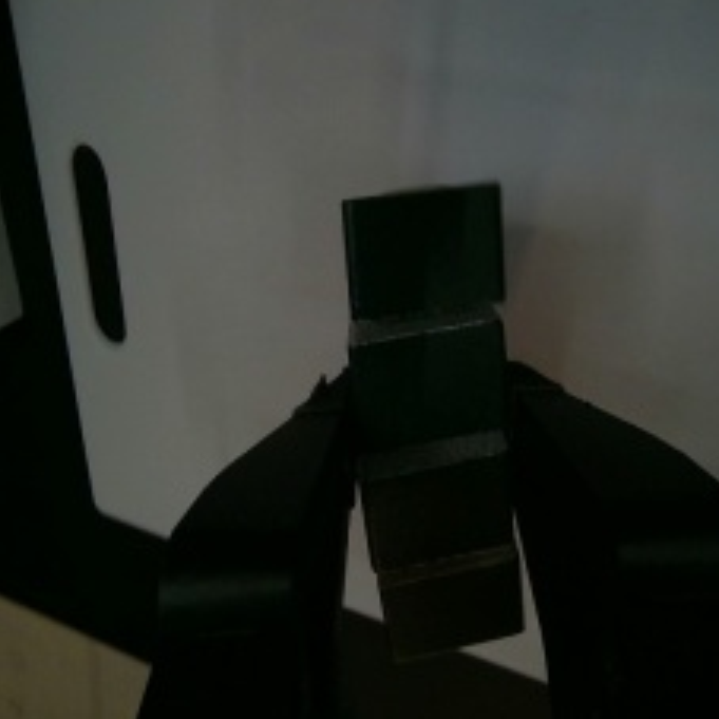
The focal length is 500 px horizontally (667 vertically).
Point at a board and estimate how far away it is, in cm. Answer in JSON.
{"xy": [625, 147], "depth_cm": 17.7}
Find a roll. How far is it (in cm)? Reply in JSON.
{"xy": [432, 400], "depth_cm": 11.4}
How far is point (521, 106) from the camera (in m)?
0.183
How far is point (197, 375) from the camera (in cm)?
26.6
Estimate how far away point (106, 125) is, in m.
0.240
